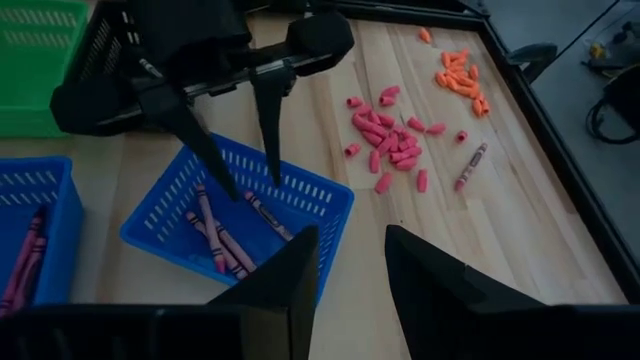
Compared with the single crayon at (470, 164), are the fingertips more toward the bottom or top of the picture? bottom
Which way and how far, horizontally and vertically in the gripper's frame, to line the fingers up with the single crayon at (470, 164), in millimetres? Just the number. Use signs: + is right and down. +172, +66
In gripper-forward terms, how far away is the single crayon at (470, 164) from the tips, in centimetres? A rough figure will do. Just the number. 29
